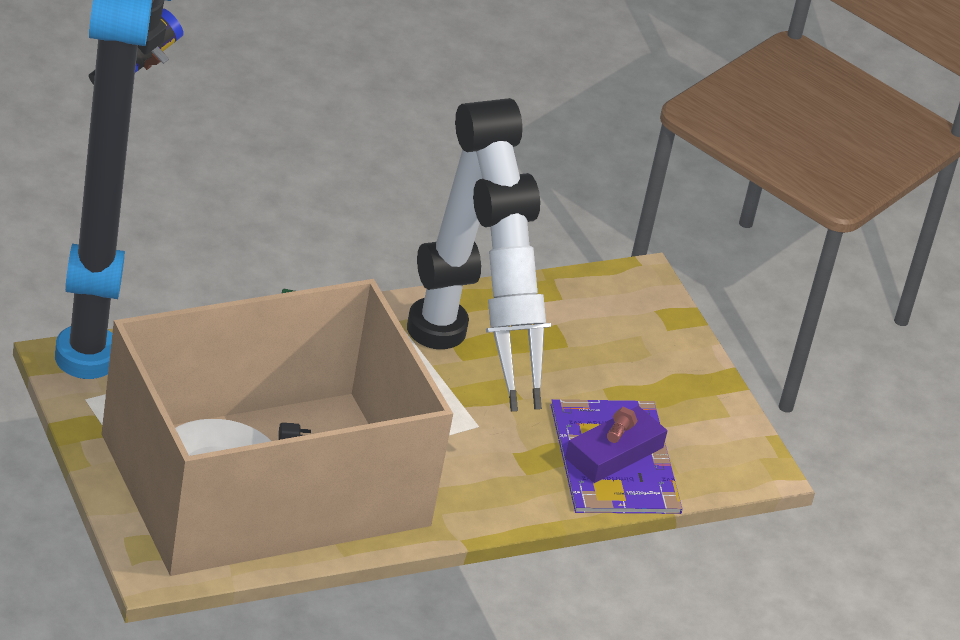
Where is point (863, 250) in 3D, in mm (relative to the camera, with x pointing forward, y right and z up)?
(6765, 754, 137)

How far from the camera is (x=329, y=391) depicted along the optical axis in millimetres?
5132

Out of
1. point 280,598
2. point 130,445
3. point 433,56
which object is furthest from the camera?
point 433,56

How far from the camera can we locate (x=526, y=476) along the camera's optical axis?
5080 millimetres

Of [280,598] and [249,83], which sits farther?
[249,83]

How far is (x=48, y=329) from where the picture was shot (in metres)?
6.223

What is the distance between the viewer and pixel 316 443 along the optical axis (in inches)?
187.14

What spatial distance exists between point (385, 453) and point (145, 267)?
5.478 ft

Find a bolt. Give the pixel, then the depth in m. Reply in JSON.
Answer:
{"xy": [621, 424], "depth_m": 5.090}

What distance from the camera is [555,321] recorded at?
536.1cm

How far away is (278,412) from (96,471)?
30.5cm

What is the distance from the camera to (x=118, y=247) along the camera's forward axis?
6428 millimetres

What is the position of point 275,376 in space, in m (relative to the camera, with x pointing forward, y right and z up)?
(5.064, -0.301, -0.083)

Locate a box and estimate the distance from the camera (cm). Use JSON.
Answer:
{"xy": [619, 454], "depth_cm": 507.6}

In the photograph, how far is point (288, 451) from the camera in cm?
474.1

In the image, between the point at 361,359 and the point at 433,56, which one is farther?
the point at 433,56

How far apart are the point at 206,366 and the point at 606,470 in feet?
1.999

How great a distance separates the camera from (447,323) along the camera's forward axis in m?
5.258

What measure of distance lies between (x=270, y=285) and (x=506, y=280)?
1492 mm
